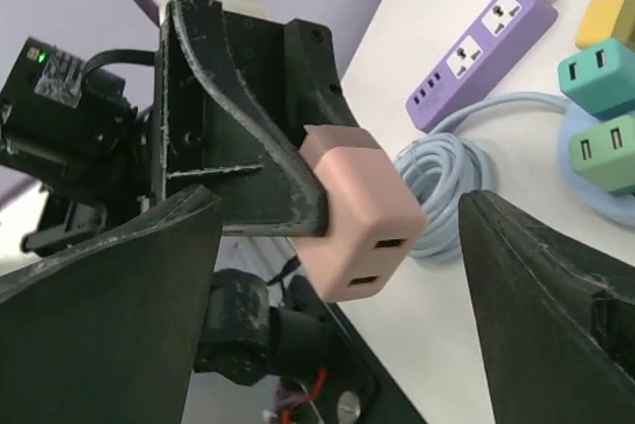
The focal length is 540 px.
In a left-right flipped copy of this image, is the purple power strip to the right or left of the gripper? Answer: left
To bring the purple power strip into the middle of the view after focusing on the yellow plug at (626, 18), should I tell the operator to pan left or right? Answer: left
